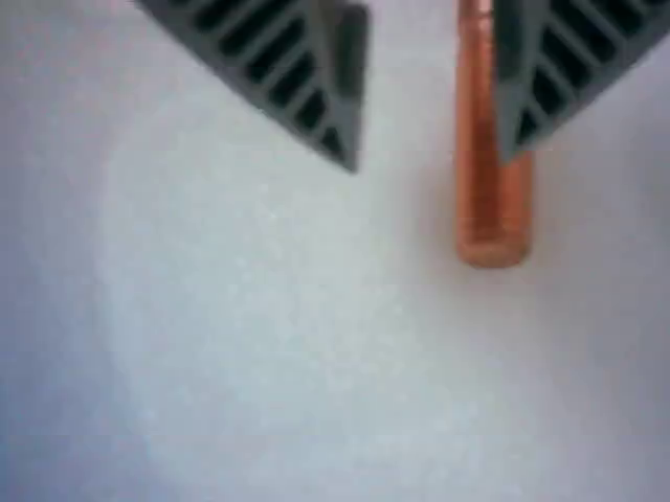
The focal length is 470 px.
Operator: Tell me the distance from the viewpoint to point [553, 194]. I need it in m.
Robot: 0.134 m
